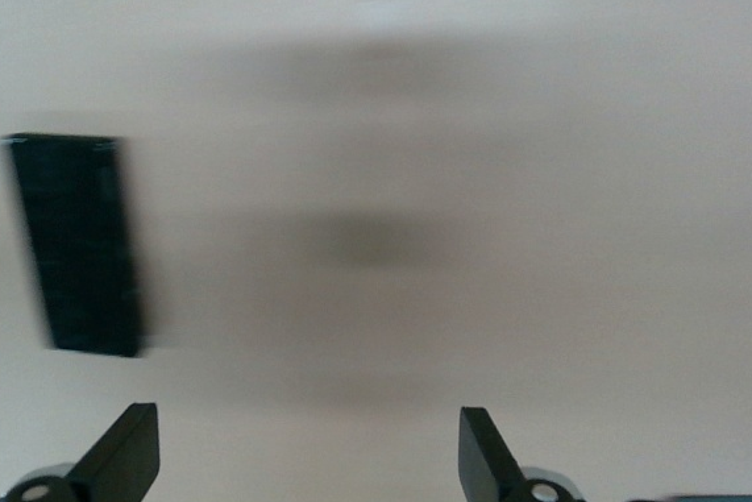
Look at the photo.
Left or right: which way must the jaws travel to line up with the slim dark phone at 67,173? I'd say left.
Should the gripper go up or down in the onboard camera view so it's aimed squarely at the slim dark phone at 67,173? I'd say up.
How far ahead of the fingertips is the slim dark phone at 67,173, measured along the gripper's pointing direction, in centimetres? Approx. 15.7 cm.
